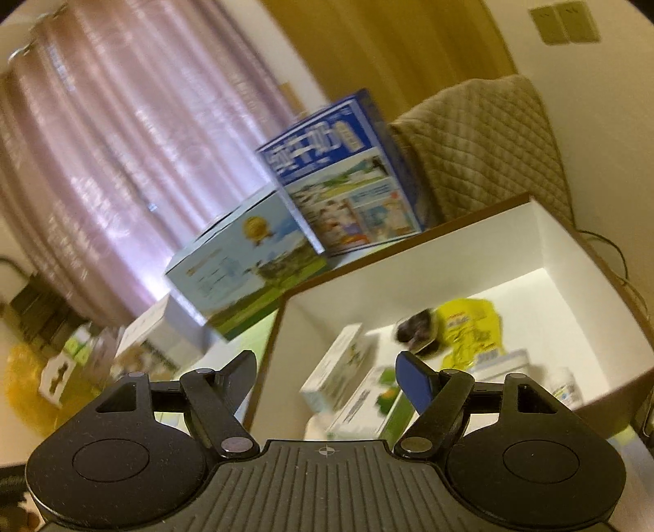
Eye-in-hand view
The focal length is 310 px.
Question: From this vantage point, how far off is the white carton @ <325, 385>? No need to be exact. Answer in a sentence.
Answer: Measured from the camera, the white carton @ <325, 385> is 32 cm away.

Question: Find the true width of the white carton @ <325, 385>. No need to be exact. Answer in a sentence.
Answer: Measured across, the white carton @ <325, 385> comes to 4 cm.

